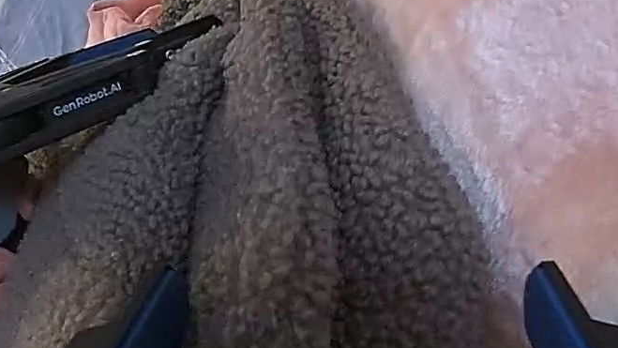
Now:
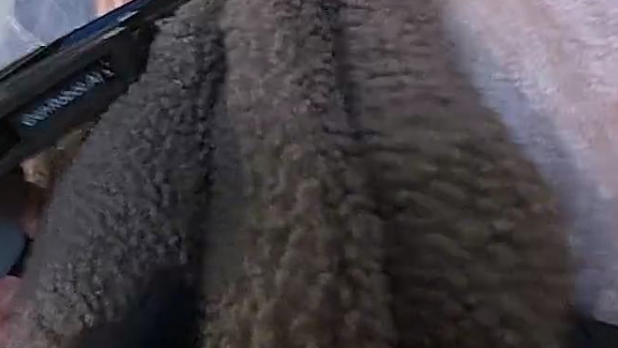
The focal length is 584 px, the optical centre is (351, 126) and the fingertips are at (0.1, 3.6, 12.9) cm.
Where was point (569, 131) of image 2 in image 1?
[481, 164]
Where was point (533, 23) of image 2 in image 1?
[463, 85]
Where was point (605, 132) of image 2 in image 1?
[504, 164]
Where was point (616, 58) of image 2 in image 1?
[519, 111]
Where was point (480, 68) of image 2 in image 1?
[423, 116]
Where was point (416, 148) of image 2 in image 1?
[382, 165]
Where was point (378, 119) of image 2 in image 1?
[353, 143]
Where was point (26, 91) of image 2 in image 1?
[59, 87]
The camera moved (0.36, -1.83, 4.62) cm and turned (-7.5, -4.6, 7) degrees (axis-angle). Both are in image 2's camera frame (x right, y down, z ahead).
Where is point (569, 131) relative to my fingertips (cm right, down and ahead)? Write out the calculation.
In image 1: (481, 164)
Lens distortion: small
Without the rotation = (481, 164) rotated by (7.5, 4.6, -7) degrees = (531, 68)
Parallax in y = 68 - 131 = -63 px
Pixels from centre = 68 - 126 = -58 px
Depth = (focal length × move down - pixels from centre × move ahead) / parallax = (584 × (-1.83) - (-58) × 4.62) / (-63) = (-1068.72 - (-267.96)) / (-63) = -800.76 / (-63) = 12.7 cm
Right of the camera ≈ 5.0 cm
Down from the camera ≈ 0.1 cm
From the fingertips = (right, down, depth) - fingertips = (5.0, 0.1, 12.7) - (0.1, 3.6, 12.9) = (4.9, -3.5, -0.2) cm
Between the fingers? no
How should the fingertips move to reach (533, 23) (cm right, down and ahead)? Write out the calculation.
In image 1: (463, 85)
Lens distortion: too large to triangulate
Estimated depth ≈ 14.2 cm
Right of the camera ≈ 4.6 cm
Down from the camera ≈ -2.6 cm
From the fingertips = (right, down, depth) - fingertips = (4.6, -2.6, 14.2) - (0.1, 3.6, 12.9) = (4.5, -6.2, 1.3) cm
Between the fingers? no
